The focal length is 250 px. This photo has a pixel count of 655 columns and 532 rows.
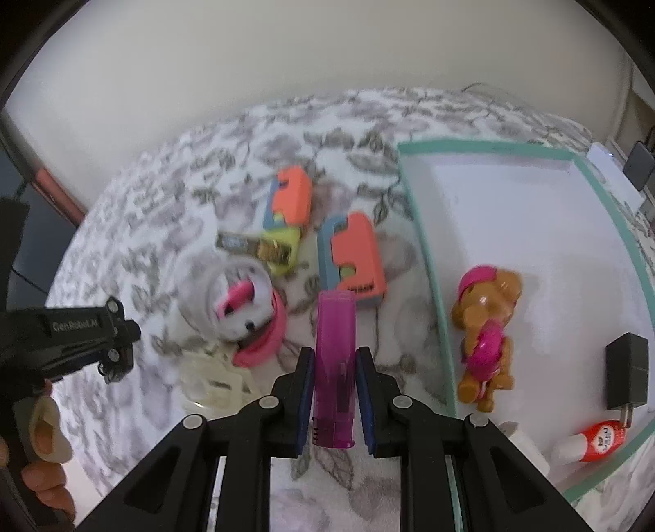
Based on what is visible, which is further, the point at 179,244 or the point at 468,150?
the point at 179,244

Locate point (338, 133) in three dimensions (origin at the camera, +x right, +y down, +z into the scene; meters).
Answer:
(0.008, -0.193, 0.270)

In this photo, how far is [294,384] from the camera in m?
0.086

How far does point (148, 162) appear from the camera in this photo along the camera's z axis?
0.440 meters

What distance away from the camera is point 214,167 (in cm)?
30.6

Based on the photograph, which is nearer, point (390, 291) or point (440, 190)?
point (390, 291)

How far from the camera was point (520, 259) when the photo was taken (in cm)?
15.2

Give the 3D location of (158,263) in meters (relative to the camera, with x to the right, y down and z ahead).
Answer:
(-0.203, -0.029, 0.243)

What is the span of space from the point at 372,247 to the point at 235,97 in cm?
50.0

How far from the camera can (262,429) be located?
0.064 meters

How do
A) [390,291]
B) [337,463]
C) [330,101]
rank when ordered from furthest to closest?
[330,101] > [390,291] > [337,463]

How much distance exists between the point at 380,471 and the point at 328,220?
0.580ft

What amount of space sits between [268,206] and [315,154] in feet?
0.328

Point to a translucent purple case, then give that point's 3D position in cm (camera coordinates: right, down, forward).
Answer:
[334, 355], at (0.1, 3.1, 11.3)

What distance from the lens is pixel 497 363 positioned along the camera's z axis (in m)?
0.098

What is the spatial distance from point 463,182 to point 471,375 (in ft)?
0.566

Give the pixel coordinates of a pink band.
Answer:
[274, 337]

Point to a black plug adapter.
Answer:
(627,370)

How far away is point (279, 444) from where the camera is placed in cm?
6.2

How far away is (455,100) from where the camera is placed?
0.272 meters
